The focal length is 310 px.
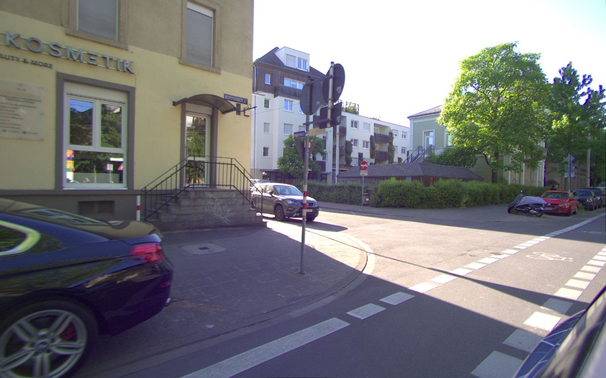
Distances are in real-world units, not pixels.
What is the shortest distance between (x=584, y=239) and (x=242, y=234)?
31.9 ft

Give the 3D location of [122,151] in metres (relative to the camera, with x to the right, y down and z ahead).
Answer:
(-4.81, -0.89, 8.57)

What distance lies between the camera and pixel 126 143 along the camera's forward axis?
8544 mm

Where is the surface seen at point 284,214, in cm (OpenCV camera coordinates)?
(-57, 113, 1274)

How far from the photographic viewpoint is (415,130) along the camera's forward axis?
129ft

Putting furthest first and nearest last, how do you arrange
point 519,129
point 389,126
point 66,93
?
point 389,126, point 519,129, point 66,93

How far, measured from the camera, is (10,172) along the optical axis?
22.8 ft

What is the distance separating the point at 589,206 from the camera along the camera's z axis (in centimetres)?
2367

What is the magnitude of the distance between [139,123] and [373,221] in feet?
30.1

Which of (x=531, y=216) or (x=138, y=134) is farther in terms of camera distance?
(x=531, y=216)

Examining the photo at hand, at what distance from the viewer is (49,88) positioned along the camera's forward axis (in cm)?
735

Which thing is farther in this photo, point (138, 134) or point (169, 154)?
point (169, 154)

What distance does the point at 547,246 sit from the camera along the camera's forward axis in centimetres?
798

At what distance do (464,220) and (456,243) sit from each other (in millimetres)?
6891

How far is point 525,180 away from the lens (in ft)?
110

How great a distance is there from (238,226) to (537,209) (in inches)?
656

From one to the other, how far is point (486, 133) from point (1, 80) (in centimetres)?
2831

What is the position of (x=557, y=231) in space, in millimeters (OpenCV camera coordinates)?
(8723, 1505, 10554)

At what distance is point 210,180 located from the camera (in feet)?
33.2

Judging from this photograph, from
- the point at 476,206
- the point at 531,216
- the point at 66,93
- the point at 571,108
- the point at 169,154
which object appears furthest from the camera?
the point at 571,108

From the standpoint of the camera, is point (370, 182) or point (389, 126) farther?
point (389, 126)

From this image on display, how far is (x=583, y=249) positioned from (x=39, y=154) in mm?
13057

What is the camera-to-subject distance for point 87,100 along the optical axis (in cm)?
840
